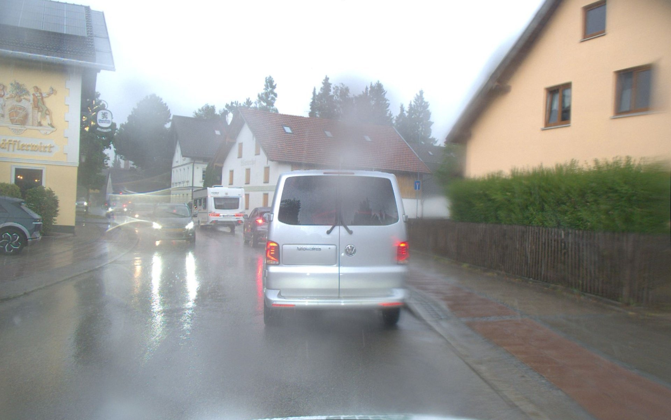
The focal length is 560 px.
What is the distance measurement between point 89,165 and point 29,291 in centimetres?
3339

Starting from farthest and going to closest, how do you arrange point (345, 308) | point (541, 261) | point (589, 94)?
point (589, 94) > point (541, 261) > point (345, 308)

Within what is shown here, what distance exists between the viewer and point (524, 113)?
18304mm

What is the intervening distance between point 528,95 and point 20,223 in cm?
1581

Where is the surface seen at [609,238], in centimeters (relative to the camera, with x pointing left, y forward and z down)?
(-427, 897, 48)

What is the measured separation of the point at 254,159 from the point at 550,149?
33.7m

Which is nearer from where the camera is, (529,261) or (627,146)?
(529,261)

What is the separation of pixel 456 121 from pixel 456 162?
20396 mm

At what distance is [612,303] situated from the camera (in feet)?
28.5

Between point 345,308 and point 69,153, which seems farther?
point 69,153

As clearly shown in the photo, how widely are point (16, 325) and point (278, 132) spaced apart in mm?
27915

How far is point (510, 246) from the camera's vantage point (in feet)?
39.9

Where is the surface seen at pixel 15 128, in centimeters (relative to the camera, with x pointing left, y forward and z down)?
(1307, 2267, -298)

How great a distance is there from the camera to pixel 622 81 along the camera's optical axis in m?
15.3

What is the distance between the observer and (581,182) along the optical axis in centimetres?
1004

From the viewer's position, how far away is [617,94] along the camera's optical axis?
602 inches

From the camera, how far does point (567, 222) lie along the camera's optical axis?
407 inches

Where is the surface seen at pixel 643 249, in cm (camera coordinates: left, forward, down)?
(-438, 818, 59)

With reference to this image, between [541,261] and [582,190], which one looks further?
[541,261]

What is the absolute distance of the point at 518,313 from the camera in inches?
314

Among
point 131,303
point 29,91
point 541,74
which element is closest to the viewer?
point 131,303

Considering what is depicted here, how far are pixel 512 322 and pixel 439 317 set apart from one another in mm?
1389

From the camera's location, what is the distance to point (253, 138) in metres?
48.1
